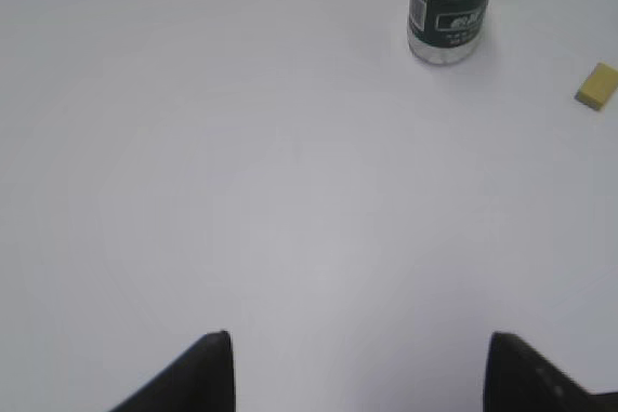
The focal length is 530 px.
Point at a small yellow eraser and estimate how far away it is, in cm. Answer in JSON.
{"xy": [601, 84], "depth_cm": 41.1}
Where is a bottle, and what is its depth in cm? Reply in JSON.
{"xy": [445, 23], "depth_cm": 39.1}
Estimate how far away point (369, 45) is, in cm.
45.2
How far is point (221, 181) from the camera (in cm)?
41.8
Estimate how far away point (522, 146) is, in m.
0.410
